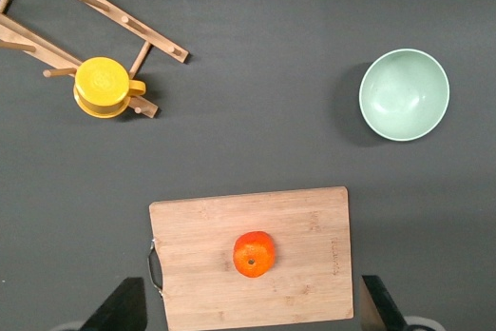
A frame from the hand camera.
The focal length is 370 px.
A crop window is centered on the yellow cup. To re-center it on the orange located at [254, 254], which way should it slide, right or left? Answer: Right
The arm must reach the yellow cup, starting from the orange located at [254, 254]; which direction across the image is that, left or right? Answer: Left
